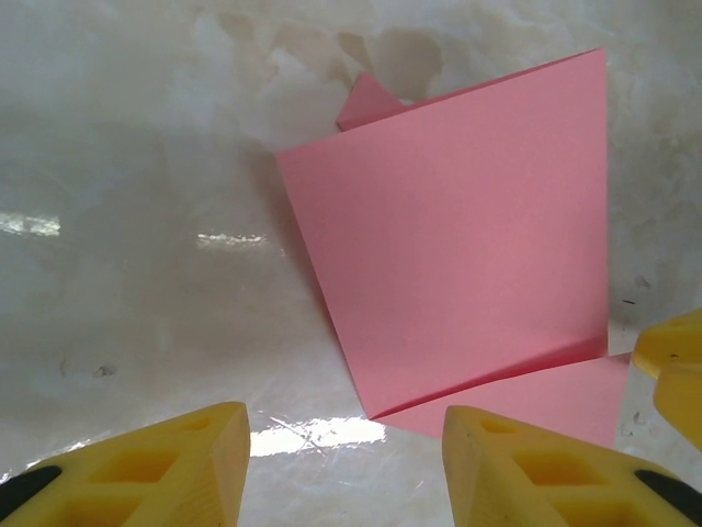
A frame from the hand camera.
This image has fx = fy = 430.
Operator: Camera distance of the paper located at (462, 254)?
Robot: 13.8 centimeters
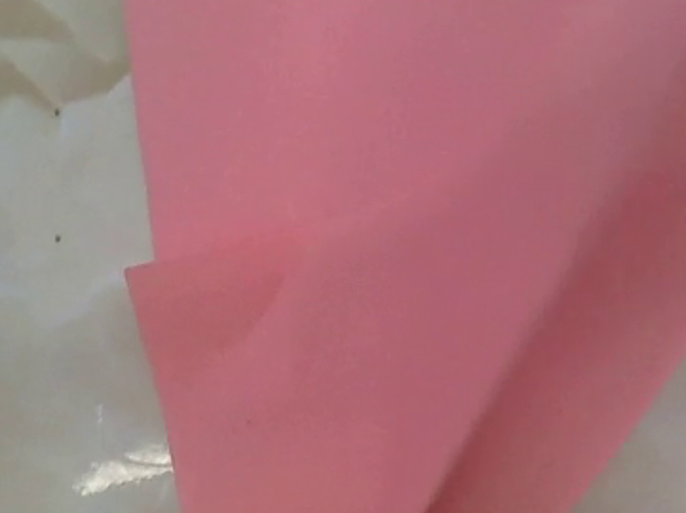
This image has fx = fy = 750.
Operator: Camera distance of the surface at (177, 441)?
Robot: 10.3 centimeters
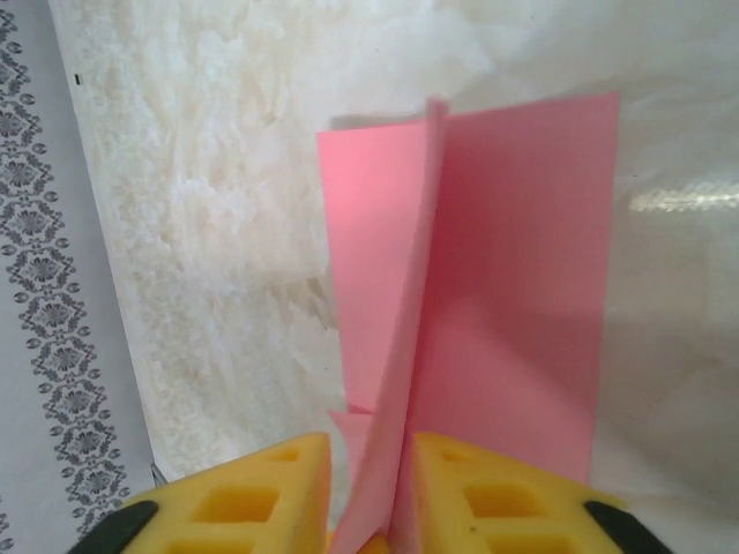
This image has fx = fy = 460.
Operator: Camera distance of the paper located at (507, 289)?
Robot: 11.0 centimeters
